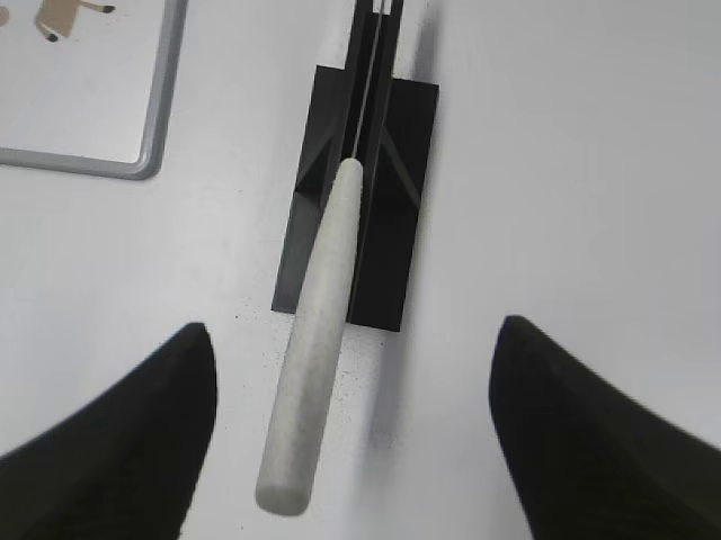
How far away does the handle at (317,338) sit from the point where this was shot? 18.8 cm
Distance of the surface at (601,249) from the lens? 33.8 cm
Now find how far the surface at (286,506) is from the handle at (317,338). 5.7 cm
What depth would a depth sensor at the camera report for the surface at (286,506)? 18.6 cm
